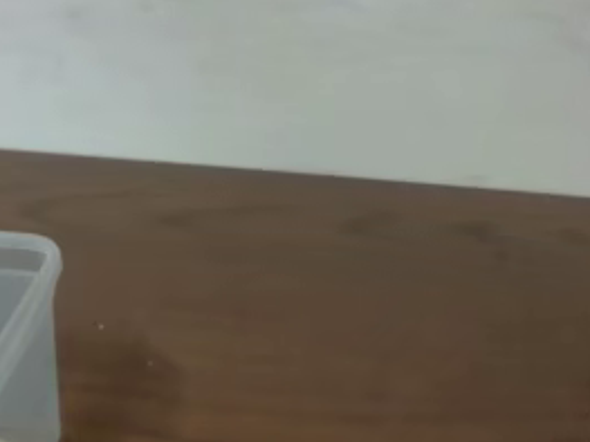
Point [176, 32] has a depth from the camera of 56 cm.
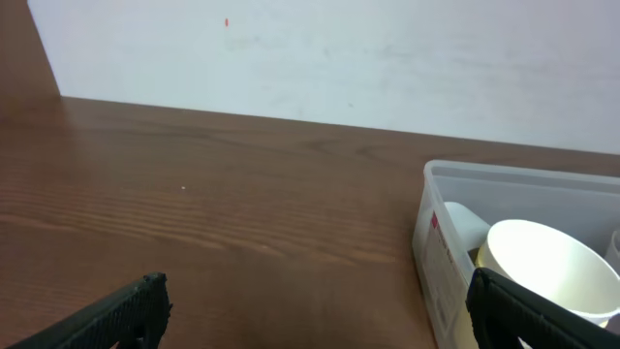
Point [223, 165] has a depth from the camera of 45 cm.
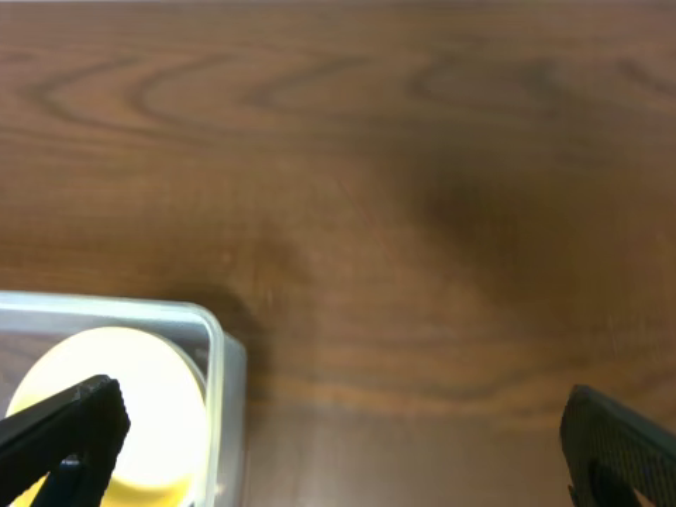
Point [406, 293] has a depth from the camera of 33 cm.
